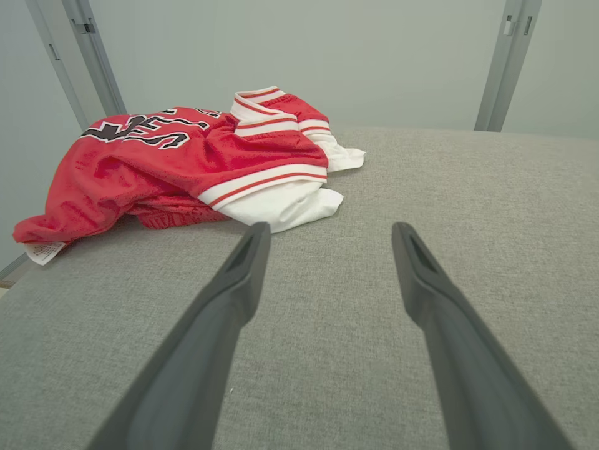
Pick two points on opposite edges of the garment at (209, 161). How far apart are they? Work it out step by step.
Actual span ≈ 30.9 cm
Edges: (56, 170), (362, 154)
Span in the image = √((362 - 56)² + (170 - 154)²) = 306 px
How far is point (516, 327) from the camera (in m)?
0.192
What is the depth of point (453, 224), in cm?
26.5
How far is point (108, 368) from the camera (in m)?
0.184
